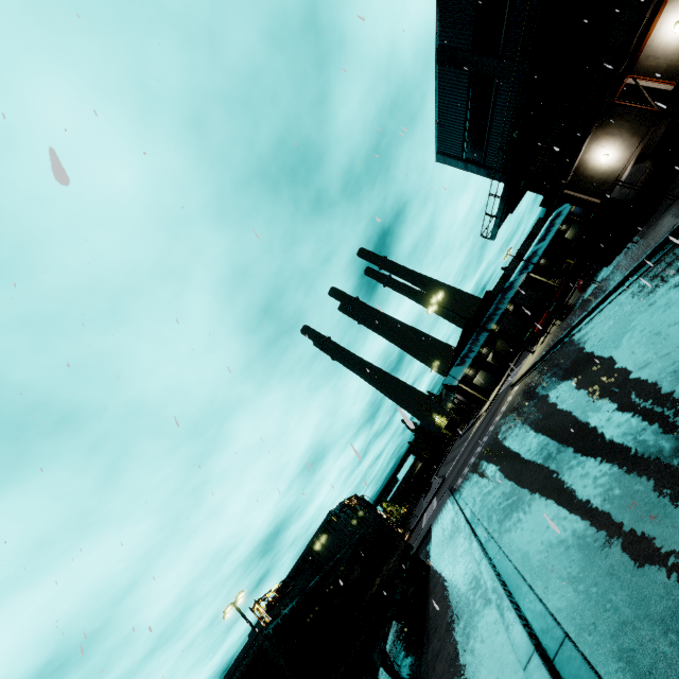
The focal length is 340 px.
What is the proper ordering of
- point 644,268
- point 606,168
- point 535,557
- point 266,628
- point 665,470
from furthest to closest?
point 606,168
point 644,268
point 266,628
point 535,557
point 665,470

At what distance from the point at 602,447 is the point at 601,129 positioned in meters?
21.9

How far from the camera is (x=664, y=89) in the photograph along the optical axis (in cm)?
1670

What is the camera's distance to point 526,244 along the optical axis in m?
78.0

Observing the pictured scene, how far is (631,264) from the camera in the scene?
13344 millimetres

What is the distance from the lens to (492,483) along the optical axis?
15391mm

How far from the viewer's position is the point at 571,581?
17.5ft

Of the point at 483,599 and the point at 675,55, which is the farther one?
the point at 675,55

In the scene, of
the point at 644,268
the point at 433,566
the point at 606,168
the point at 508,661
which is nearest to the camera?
the point at 508,661

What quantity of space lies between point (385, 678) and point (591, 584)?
45.3 feet

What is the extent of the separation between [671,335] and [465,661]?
7.74 metres

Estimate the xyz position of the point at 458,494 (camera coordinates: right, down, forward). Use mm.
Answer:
(8223, 10709, 23391)

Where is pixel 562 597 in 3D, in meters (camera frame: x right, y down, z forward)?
(3.48, 4.03, 5.29)

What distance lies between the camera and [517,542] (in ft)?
27.6

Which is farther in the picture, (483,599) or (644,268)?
(644,268)

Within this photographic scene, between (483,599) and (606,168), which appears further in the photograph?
(606,168)

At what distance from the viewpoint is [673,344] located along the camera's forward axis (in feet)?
22.3

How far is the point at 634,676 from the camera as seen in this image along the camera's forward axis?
3389mm

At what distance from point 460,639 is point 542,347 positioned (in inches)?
926

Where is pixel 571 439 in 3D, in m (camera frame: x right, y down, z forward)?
(6.20, 2.68, 9.09)

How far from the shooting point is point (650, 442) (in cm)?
551

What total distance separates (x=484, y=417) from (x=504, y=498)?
37336 millimetres

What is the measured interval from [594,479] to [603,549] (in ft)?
6.17
